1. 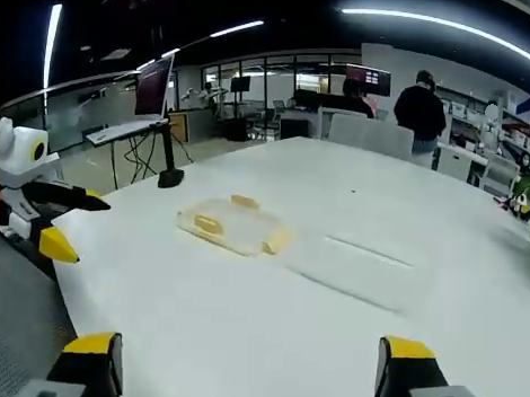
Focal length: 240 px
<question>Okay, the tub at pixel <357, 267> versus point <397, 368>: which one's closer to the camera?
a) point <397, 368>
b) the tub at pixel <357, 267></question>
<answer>a</answer>
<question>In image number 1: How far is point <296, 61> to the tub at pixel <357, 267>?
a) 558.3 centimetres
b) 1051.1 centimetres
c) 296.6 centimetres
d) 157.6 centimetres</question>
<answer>a</answer>
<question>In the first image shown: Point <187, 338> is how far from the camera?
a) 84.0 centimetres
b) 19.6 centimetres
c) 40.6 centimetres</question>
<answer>b</answer>
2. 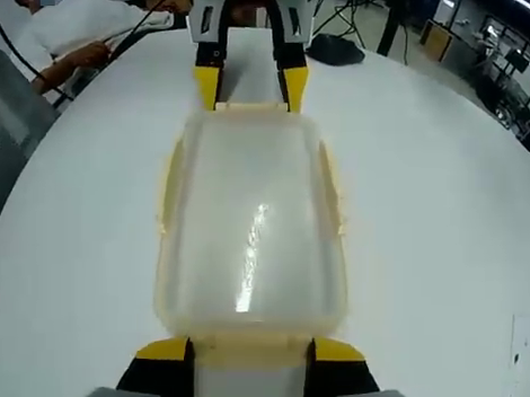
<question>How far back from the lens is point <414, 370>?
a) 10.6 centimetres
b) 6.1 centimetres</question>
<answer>a</answer>
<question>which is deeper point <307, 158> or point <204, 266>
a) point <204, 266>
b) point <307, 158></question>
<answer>b</answer>
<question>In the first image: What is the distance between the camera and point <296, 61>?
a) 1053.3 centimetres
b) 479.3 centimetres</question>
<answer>b</answer>
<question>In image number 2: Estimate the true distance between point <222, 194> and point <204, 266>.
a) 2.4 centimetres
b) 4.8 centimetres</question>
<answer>b</answer>
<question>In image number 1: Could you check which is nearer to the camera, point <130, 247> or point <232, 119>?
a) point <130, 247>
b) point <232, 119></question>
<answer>a</answer>
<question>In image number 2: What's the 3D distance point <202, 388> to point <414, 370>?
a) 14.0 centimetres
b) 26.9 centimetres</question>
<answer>a</answer>
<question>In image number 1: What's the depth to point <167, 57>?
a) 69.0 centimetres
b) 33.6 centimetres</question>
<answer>a</answer>
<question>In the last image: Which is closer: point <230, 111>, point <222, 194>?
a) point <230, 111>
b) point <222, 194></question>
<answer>b</answer>
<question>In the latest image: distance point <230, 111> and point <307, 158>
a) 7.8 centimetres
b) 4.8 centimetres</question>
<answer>a</answer>
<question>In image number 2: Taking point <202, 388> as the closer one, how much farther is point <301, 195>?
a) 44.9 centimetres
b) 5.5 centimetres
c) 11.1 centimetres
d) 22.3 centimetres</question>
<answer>b</answer>
